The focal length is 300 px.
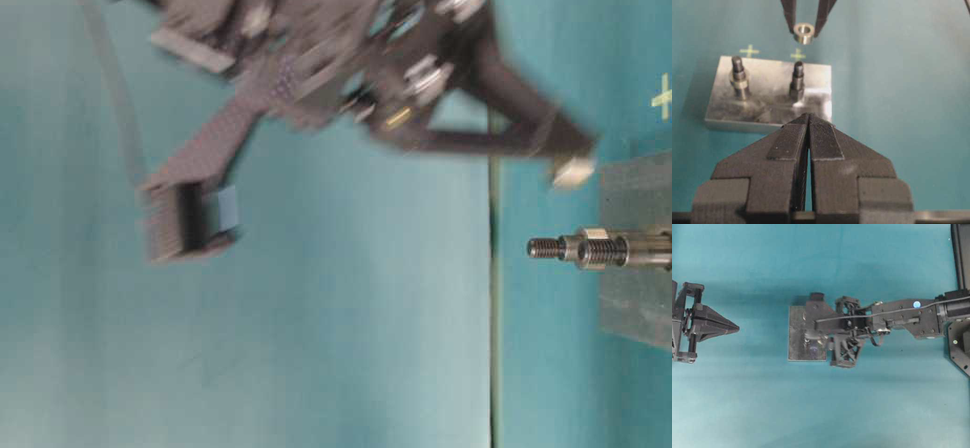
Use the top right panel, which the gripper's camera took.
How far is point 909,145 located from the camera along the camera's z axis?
0.377 metres

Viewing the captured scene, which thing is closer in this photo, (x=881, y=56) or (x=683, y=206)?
(x=683, y=206)

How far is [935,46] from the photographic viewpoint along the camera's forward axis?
0.484 meters

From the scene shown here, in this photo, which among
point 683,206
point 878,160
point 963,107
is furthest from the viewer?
point 963,107

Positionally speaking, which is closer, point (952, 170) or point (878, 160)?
point (878, 160)

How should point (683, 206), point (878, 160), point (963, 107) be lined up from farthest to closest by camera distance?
point (963, 107) > point (683, 206) > point (878, 160)

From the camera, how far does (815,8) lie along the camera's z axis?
19.84 inches

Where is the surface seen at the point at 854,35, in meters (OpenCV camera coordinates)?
(0.063, -0.119, 0.476)

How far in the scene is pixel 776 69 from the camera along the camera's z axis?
15.35 inches

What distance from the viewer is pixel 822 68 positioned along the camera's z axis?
1.313ft

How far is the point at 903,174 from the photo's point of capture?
354 mm

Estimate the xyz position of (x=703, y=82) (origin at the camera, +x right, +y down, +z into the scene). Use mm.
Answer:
(-150, -37, 396)

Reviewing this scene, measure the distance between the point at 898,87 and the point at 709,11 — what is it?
0.317m

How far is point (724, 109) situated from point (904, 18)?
13.72 inches

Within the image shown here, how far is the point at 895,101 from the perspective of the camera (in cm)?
41.3

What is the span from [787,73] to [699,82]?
0.390 ft

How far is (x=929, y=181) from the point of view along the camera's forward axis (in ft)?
1.158

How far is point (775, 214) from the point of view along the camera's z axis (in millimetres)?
73

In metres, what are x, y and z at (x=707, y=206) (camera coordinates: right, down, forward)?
(-0.027, 0.024, 0.075)

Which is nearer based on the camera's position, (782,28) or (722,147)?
(722,147)

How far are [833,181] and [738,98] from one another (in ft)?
0.979

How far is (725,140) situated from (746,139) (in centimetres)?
2.4

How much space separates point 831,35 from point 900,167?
0.761 ft
